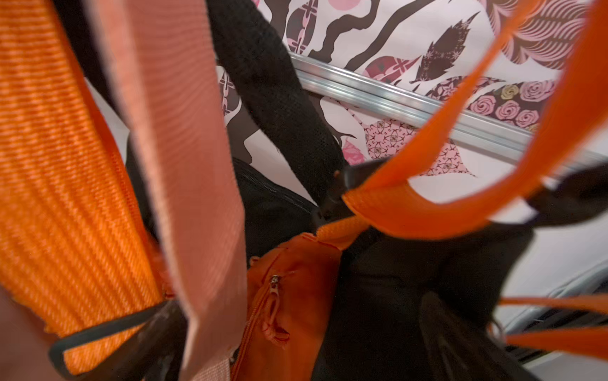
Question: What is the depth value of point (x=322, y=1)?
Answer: 26.6 cm

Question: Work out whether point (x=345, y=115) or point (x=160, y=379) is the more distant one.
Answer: point (x=345, y=115)

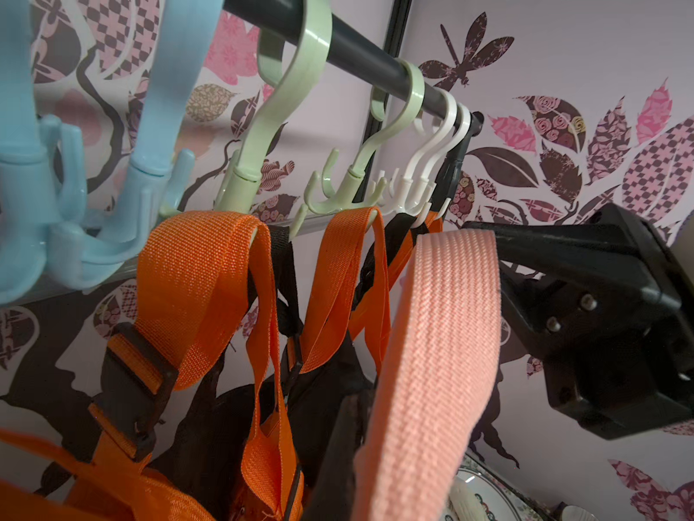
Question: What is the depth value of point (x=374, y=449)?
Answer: 7.1 cm

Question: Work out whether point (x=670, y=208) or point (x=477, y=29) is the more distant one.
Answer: point (x=477, y=29)

